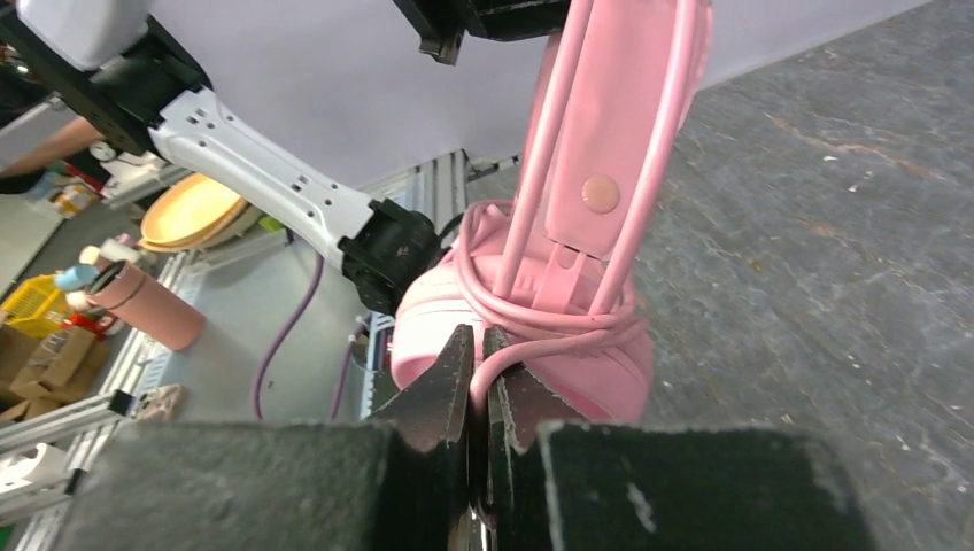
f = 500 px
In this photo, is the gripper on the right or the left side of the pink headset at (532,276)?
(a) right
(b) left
b
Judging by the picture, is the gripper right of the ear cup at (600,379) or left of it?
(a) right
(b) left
b
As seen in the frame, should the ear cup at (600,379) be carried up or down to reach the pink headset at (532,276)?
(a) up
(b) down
a
